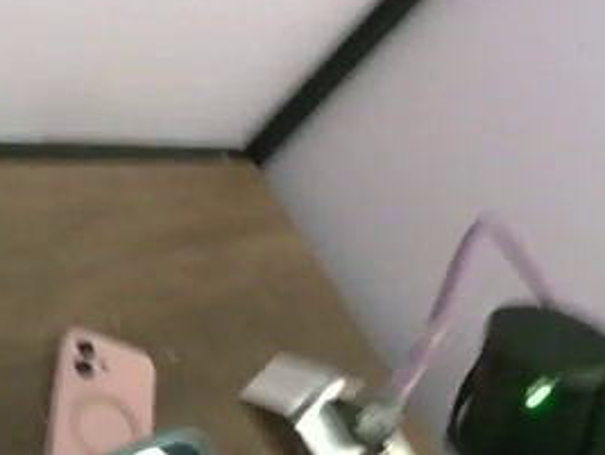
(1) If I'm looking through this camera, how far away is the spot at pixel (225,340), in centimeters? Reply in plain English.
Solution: In camera coordinates, the spot at pixel (225,340) has a depth of 78.5 centimeters.
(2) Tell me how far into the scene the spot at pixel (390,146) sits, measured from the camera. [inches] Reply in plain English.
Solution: The spot at pixel (390,146) has a depth from the camera of 38.3 inches.
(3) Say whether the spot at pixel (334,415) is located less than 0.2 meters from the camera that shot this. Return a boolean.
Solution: False
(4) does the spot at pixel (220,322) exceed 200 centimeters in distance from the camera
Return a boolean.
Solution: False
